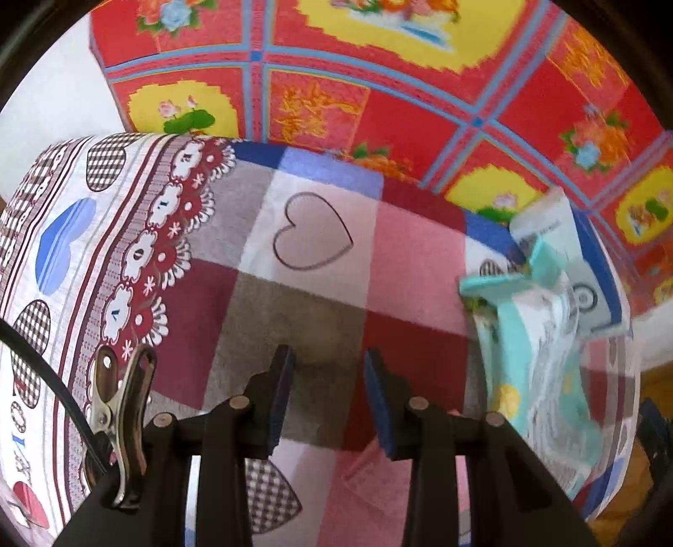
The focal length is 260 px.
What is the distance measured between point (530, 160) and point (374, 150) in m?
0.12

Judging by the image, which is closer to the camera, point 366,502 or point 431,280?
point 366,502

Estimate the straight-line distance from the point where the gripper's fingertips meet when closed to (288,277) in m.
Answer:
0.05

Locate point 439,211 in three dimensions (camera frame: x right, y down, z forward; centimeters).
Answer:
(8.9, -5.9, 18.1)

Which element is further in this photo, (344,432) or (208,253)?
(208,253)

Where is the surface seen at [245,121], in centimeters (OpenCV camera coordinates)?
(-6.2, -12.8, 16.2)

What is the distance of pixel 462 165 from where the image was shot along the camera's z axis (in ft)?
0.52

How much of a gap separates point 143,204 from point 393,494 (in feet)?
0.77

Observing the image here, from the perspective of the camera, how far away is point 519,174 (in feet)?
0.47

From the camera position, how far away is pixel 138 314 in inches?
4.69

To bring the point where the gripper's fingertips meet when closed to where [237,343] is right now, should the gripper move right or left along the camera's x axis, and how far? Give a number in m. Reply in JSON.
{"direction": "left", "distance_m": 0.045}

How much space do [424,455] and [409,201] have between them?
16.8 cm

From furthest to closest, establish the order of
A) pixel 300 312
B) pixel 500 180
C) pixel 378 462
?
1. pixel 500 180
2. pixel 300 312
3. pixel 378 462

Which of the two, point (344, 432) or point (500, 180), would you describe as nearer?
point (344, 432)

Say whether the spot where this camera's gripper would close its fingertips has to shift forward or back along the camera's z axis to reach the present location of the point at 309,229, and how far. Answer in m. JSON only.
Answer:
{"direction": "forward", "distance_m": 0.025}

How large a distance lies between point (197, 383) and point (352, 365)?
0.271 ft

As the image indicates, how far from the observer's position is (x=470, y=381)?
14.0 centimetres

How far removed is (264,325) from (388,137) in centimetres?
15.0

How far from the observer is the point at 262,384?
9.2cm

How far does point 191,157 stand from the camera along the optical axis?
0.504 feet

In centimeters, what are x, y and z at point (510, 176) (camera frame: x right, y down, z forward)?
(14.4, -8.7, 14.9)

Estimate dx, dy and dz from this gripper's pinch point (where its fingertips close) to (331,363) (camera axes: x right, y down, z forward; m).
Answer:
(0.003, 0.005, 0.000)

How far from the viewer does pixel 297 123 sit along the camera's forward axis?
0.527 ft

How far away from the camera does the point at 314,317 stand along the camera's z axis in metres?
0.14

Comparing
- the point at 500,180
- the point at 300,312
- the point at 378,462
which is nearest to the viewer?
the point at 378,462

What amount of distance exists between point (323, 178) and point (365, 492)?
0.19 m

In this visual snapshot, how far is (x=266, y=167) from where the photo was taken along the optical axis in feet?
0.54
